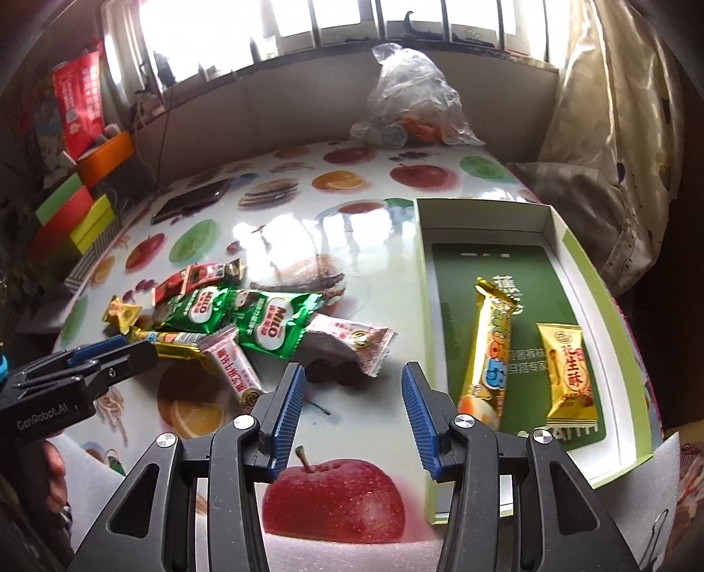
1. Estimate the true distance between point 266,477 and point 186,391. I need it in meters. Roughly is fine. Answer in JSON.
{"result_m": 0.16}
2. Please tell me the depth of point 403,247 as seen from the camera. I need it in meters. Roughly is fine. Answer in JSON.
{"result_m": 0.24}
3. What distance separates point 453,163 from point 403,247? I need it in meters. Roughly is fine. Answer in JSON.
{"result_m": 0.23}
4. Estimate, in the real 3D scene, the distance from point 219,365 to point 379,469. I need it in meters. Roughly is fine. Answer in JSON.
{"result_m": 0.12}
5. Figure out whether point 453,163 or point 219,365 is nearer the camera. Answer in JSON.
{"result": "point 219,365"}
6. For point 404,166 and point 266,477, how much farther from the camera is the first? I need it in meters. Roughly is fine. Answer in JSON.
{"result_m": 0.31}
